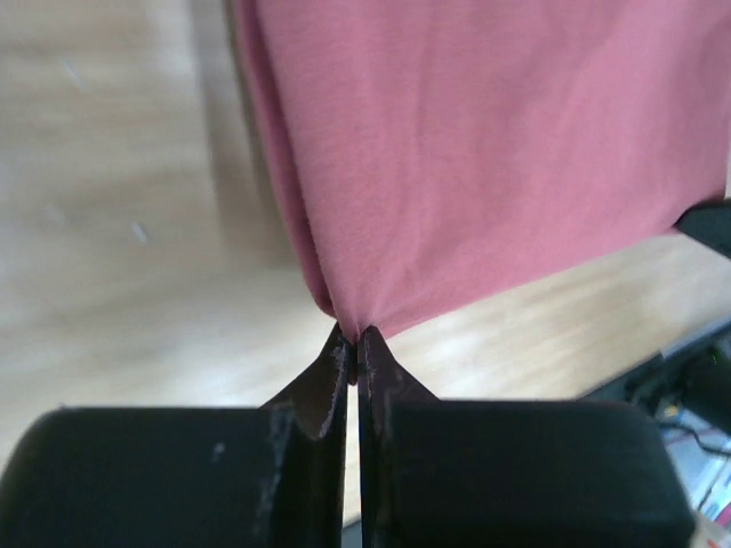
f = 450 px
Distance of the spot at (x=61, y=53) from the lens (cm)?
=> Roughly 10.4 cm from the viewpoint.
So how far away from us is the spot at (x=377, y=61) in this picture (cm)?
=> 13.9 cm, roughly.
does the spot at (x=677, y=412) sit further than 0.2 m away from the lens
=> Yep
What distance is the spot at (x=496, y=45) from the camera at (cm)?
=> Approximately 15.6 cm.
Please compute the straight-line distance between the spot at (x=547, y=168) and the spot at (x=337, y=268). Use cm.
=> Approximately 10.1 cm.
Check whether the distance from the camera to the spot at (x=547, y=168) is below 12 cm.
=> Nope
